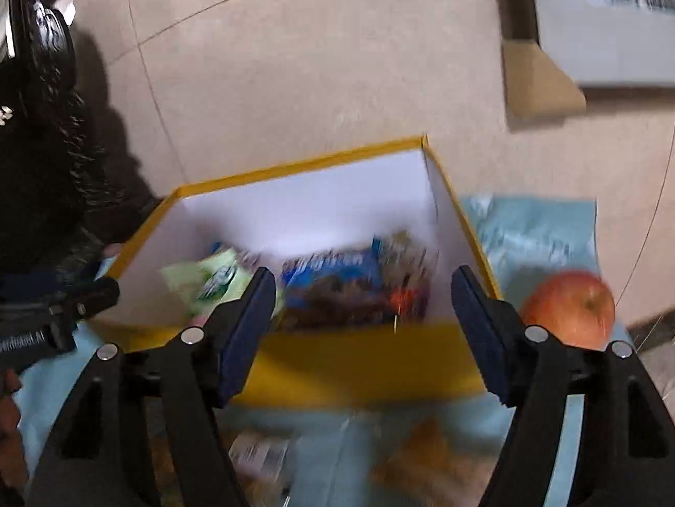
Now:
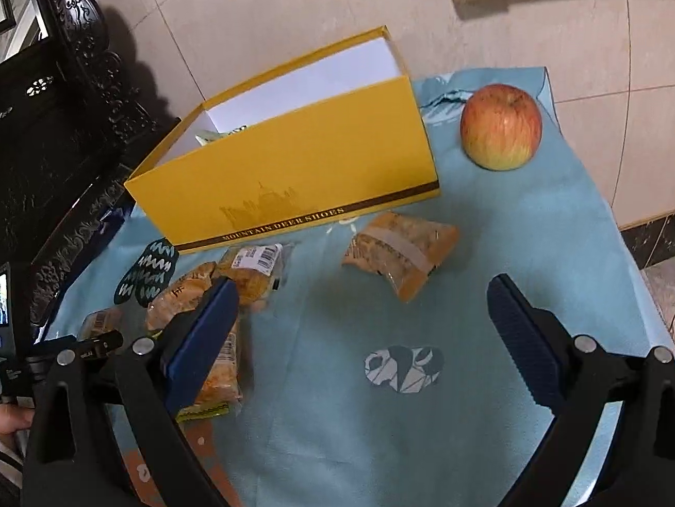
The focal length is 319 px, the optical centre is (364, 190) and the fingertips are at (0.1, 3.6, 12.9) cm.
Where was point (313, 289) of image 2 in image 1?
[331, 502]
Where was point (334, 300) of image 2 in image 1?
out of view
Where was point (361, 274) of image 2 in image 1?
[391, 495]
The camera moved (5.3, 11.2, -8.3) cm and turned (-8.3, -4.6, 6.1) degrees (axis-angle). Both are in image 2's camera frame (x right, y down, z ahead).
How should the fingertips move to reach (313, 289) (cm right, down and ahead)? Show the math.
Match in image 1: (331, 502)
Lens distortion: too large to triangulate
Depth ≈ 25.3 cm
Right of the camera ≈ -4.2 cm
Down from the camera ≈ 8.2 cm
From the fingertips = (right, down, depth) - fingertips = (-4.2, 8.2, 25.3) - (0.1, 3.6, 12.9) = (-4.3, 4.6, 12.4) cm
Between the fingers? no
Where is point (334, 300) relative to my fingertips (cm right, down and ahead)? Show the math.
Match in image 1: out of view, so can't triangulate
Depth ≈ 23.7 cm
Right of the camera ≈ -2.3 cm
Down from the camera ≈ 8.5 cm
From the fingertips = (right, down, depth) - fingertips = (-2.3, 8.5, 23.7) - (0.1, 3.6, 12.9) = (-2.4, 4.9, 10.8) cm
Between the fingers? no
